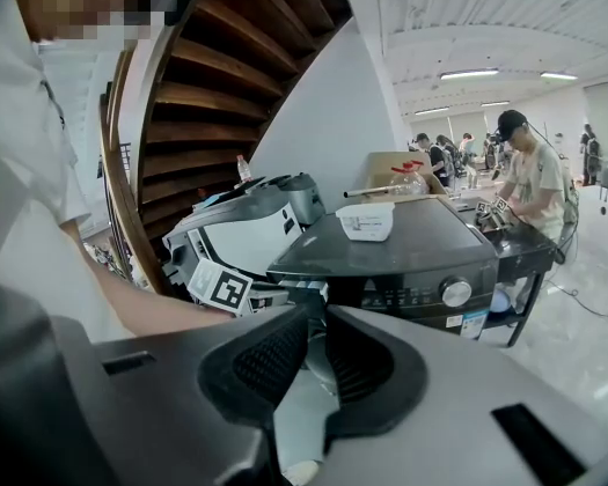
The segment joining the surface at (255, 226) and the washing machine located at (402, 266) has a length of 583mm.
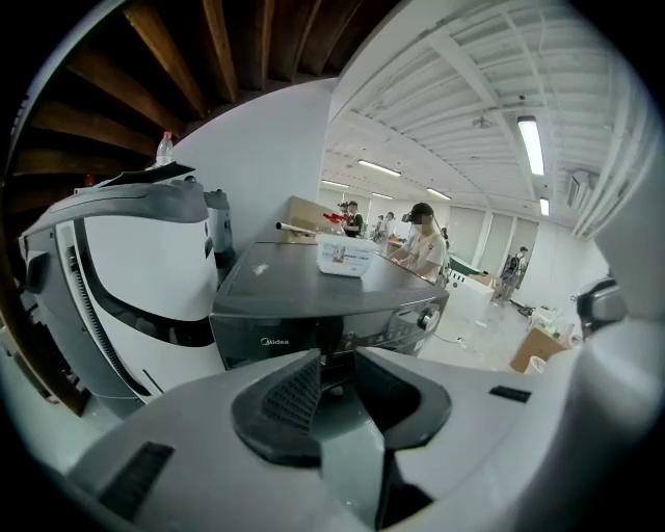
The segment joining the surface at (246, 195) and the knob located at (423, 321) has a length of 1584mm.
